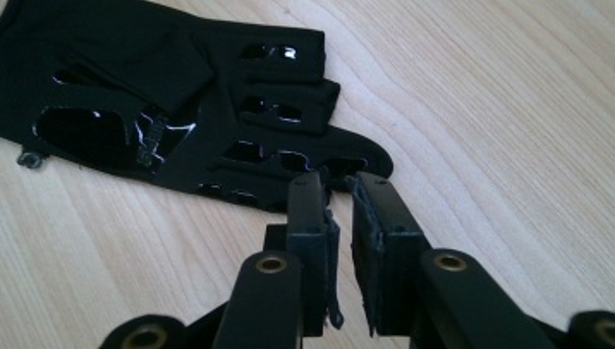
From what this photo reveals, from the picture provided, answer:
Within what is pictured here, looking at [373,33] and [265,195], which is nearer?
[265,195]

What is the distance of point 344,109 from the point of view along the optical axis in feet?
0.66

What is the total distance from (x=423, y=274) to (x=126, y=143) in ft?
0.53

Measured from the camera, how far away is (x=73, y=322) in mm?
170

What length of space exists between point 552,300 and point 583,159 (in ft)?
0.24

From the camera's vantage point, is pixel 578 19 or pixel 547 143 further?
pixel 578 19

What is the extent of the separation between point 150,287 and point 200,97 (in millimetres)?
97

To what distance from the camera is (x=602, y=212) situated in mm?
183

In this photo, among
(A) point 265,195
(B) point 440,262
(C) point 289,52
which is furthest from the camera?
(C) point 289,52

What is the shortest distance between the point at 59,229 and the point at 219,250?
81 mm

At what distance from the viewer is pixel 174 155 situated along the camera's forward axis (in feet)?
0.60

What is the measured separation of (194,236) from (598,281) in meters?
0.19

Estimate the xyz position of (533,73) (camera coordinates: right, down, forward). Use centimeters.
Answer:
(12.4, -5.5, 20.4)

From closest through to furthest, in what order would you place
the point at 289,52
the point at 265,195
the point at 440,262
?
the point at 440,262, the point at 265,195, the point at 289,52

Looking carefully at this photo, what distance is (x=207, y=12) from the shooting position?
0.22m

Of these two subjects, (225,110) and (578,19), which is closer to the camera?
(225,110)

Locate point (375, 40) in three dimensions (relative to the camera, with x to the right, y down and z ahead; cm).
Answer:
(3.8, -7.6, 21.1)

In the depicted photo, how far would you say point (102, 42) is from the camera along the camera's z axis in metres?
0.20

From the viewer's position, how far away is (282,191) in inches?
7.07

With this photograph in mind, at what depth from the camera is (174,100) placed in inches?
7.51

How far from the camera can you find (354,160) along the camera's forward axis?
0.607ft

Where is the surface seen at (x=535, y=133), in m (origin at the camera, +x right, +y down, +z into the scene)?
(0.119, -0.021, 0.195)

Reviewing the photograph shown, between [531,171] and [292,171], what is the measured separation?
12.1 cm
